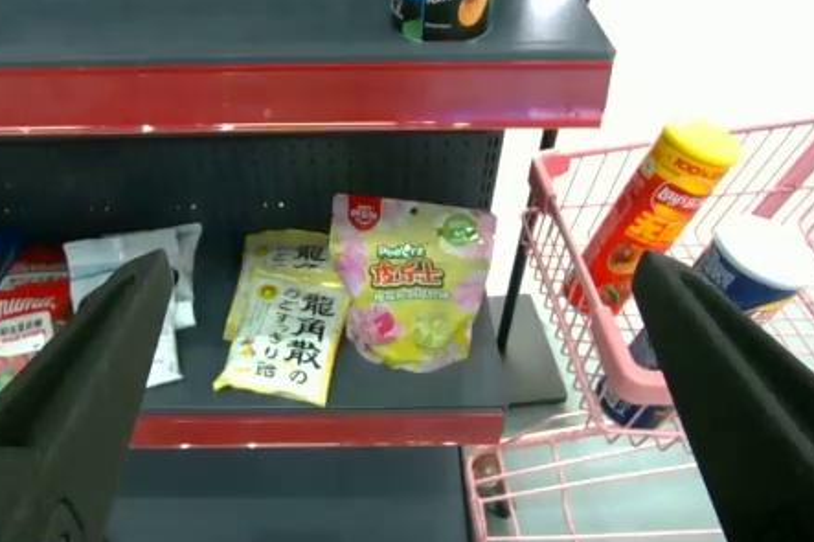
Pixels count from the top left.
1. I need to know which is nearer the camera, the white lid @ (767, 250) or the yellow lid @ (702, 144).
That's the white lid.
